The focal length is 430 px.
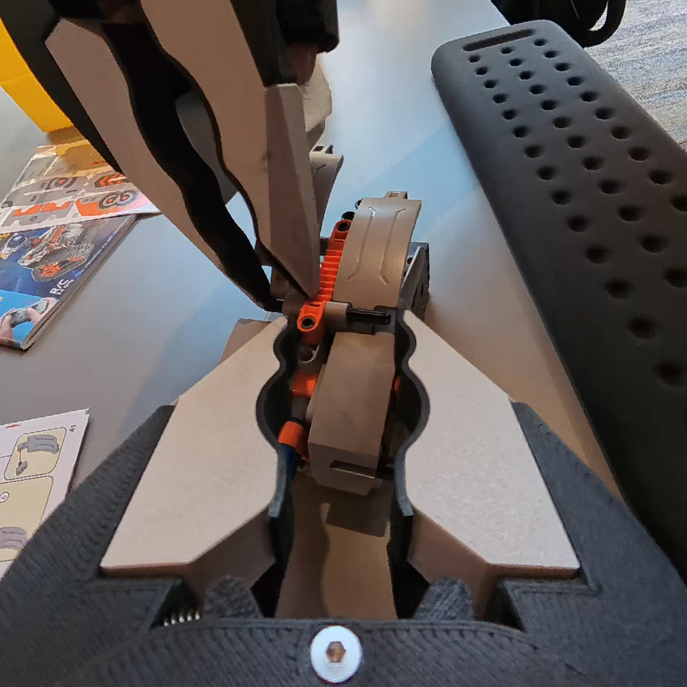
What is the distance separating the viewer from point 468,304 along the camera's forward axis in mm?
219

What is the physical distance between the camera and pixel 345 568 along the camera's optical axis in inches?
6.24

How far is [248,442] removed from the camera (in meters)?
0.08

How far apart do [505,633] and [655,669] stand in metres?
0.02

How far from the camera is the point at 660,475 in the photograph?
5.57 inches

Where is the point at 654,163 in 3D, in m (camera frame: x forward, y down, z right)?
(0.222, -0.092, 0.160)

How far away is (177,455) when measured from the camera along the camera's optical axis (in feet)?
0.27

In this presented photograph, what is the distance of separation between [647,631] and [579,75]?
33.1 cm

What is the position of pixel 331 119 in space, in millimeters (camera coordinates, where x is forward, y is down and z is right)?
(355, -182, -9)

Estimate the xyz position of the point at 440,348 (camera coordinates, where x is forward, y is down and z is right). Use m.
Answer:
(0.112, 0.001, 0.025)

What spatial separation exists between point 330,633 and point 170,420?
5.5 cm

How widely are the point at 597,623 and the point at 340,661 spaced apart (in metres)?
0.03

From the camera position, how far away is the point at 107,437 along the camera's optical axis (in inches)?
8.39

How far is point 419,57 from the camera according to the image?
1.266 ft

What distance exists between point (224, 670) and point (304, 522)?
0.420 ft

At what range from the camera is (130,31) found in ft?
0.42

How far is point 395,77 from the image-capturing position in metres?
0.38
